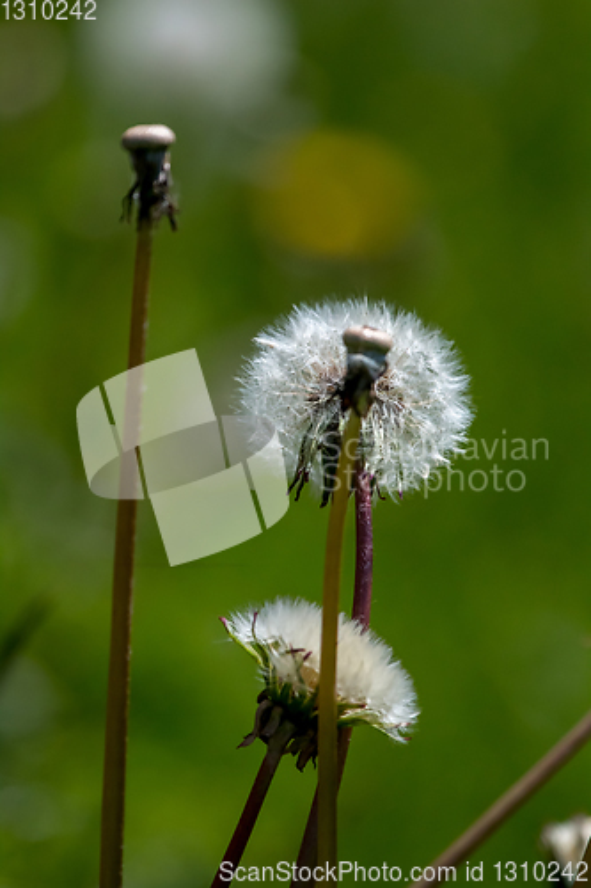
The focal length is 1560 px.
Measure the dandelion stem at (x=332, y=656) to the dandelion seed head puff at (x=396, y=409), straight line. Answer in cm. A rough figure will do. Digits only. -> 10
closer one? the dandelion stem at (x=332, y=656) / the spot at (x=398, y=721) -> dandelion stem at (x=332, y=656)
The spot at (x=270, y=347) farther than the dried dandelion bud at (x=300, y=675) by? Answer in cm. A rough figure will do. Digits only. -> 5
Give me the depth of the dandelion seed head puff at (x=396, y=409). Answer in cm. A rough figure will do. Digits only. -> 34
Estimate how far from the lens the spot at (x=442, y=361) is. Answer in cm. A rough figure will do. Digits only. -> 35
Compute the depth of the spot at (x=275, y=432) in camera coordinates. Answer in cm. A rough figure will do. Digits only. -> 33
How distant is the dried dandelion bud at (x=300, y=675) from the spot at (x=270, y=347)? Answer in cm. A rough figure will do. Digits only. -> 8
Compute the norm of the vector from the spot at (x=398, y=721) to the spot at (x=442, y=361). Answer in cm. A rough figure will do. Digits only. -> 9
